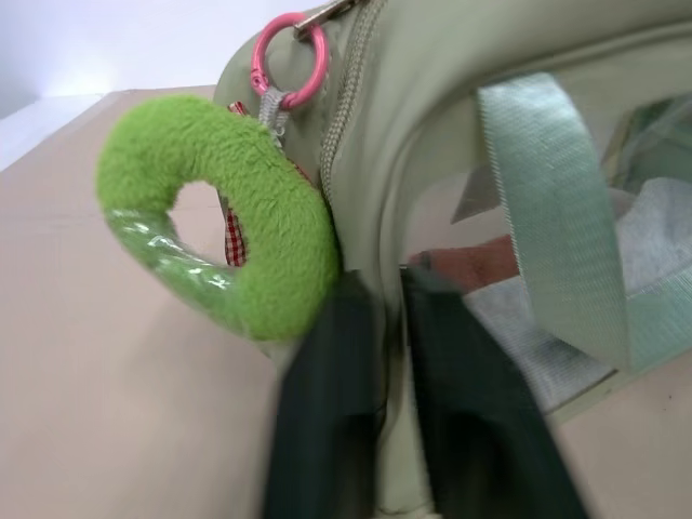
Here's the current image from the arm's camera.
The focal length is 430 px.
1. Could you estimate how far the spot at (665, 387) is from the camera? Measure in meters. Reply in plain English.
The distance between the lens and the spot at (665, 387) is 0.187 meters.
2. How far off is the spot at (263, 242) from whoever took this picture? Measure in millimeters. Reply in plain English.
The estimated depth of the spot at (263, 242) from the camera is 93 millimeters.
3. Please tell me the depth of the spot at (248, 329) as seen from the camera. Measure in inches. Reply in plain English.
The camera is separated from the spot at (248, 329) by 3.9 inches.
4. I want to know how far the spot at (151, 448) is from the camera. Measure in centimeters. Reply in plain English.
The depth of the spot at (151, 448) is 17.7 centimeters.
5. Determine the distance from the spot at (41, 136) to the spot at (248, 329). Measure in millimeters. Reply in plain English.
The estimated distance from the spot at (248, 329) to the spot at (41, 136) is 568 millimeters.
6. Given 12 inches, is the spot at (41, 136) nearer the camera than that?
Nope
